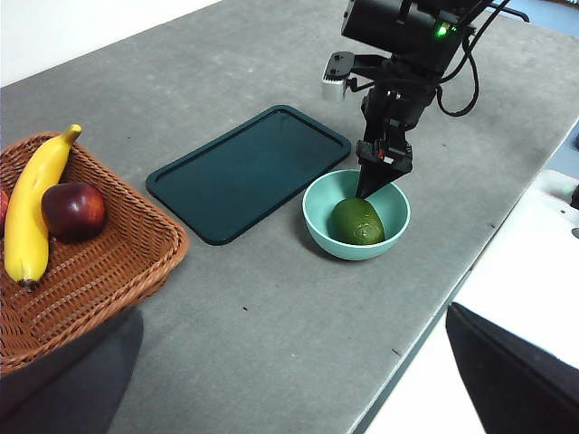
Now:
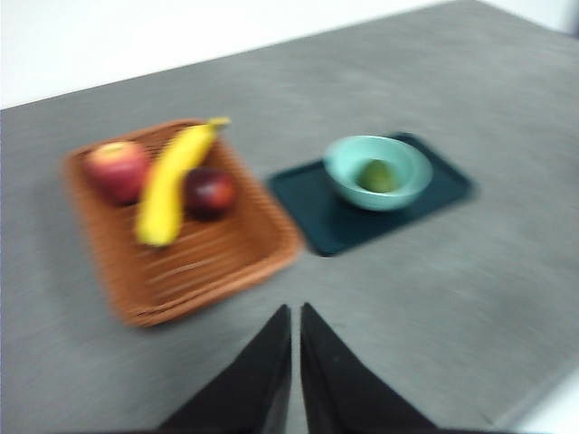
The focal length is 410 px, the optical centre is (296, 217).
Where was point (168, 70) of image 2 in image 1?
[13, 85]
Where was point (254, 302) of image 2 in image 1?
[154, 310]
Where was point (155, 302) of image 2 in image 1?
[42, 341]
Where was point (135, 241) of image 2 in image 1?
[9, 281]
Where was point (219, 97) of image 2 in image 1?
[77, 103]
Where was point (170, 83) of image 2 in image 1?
[17, 98]
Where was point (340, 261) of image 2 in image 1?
[236, 246]
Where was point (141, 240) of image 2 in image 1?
[13, 278]
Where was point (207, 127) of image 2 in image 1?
[61, 138]
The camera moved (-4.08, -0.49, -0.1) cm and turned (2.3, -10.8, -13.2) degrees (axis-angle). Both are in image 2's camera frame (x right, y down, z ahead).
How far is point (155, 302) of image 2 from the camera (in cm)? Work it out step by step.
In image 1: (42, 341)
Lens distortion: small
With the camera's turn undone = (42, 341) rotated by (-2.3, 10.8, 13.2) degrees = (116, 298)
Disparity in x = 116 − 155 = -39 px
Pixels from centre = 116 − 296 = -180 px
Depth = (focal length × move right − pixels from centre × move ahead) ÷ disparity = (410 × (-4.08) − (-180) × (-0.1)) ÷ (-39) = (-1672.8 − 18) ÷ (-39) = -1690.8 ÷ (-39) = 43.4 cm
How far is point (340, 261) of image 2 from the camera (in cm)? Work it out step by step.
In image 1: (236, 246)
Lens distortion: small
With the camera's turn undone = (236, 246) rotated by (-2.3, 10.8, 13.2) degrees = (306, 257)
Disparity in x = 306 − 340 = -34 px
Pixels from centre = 306 − 296 = 10 px
Depth = (focal length × move right − pixels from centre × move ahead) ÷ disparity = (410 × (-4.08) − 10 × (-0.1)) ÷ (-34) = (-1672.8 − (-1)) ÷ (-34) = -1671.8 ÷ (-34) = 49.2 cm
